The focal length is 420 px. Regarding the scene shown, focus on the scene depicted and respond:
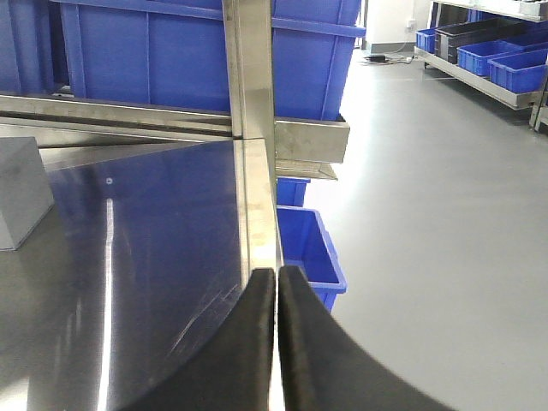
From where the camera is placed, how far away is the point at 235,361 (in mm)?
72

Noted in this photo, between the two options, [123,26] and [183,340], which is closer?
[183,340]

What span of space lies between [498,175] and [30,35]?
2.234 metres

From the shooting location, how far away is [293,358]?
77mm

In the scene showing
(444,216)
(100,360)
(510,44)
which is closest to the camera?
(100,360)

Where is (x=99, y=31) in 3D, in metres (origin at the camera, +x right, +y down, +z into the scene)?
(-0.268, -0.246, 0.658)

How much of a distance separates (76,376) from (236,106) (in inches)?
17.22

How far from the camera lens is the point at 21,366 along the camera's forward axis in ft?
0.925

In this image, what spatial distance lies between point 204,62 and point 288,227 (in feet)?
2.324

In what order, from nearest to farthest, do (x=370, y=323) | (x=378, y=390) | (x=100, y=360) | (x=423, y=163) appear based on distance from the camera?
1. (x=378, y=390)
2. (x=100, y=360)
3. (x=370, y=323)
4. (x=423, y=163)

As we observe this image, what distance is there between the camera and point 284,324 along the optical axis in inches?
3.72

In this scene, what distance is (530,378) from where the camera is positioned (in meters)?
1.177

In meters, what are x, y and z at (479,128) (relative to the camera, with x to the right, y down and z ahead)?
(1.369, -0.417, 2.860)

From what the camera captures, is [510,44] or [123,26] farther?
[510,44]

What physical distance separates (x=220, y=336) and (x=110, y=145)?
2.081 feet

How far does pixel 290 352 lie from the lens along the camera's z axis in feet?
0.271

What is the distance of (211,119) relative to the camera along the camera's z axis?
0.679 m

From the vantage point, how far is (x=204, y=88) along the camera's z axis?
2.325 ft

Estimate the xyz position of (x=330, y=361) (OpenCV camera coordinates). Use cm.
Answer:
(1.0, 2.9, 7.2)

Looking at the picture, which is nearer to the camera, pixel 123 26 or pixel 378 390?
pixel 378 390

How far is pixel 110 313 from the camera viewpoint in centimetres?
32.5

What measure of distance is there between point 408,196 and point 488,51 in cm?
218.2

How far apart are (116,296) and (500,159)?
8.323 feet
